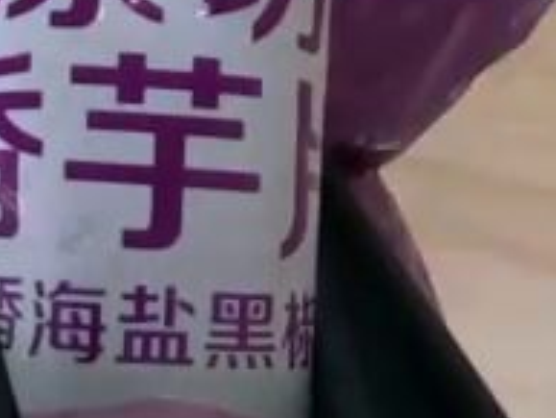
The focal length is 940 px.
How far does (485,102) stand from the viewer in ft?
1.241

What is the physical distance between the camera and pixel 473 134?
36.8cm

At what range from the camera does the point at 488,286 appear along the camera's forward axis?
0.322m

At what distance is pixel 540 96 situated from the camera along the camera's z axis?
37.0cm

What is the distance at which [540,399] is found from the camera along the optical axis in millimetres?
291

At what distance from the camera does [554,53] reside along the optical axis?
383 mm
